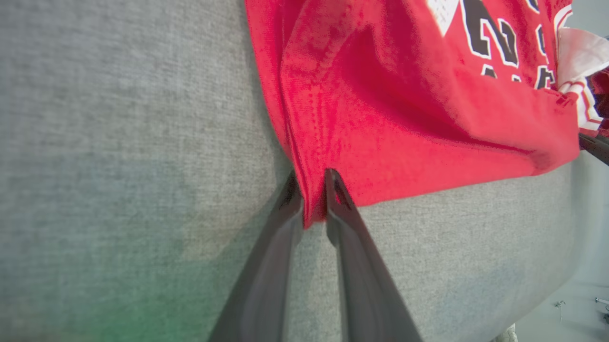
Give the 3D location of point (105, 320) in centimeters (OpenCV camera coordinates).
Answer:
(-5.9, 4.7, 6.5)

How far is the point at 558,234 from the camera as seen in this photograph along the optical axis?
9.36 inches

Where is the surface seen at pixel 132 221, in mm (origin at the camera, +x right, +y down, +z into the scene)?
(-51, 17, 67)

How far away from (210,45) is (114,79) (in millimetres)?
30

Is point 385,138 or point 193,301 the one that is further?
point 385,138

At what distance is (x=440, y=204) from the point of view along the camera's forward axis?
5.18 inches

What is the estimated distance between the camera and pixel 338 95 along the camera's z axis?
101mm

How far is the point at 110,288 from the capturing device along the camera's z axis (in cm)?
6.5

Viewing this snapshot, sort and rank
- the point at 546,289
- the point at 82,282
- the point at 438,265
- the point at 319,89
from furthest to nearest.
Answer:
the point at 546,289 > the point at 438,265 > the point at 319,89 > the point at 82,282

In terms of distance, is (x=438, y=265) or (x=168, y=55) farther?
(x=438, y=265)

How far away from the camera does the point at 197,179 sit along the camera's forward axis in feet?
0.245

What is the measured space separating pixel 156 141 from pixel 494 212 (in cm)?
20.4

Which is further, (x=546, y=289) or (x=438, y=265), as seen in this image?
(x=546, y=289)

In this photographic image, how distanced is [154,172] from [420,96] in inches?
4.46

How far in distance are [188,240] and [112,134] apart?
0.039 meters

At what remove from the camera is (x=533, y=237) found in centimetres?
19.9

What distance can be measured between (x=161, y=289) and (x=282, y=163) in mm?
57

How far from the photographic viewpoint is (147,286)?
69mm

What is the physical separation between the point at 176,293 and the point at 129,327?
0.053 feet

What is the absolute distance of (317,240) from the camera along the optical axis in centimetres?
9.6

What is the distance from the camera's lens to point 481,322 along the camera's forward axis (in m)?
0.168

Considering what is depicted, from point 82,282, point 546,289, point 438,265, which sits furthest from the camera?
point 546,289

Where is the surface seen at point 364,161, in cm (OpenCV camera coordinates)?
(2.7, -0.1, 10.7)
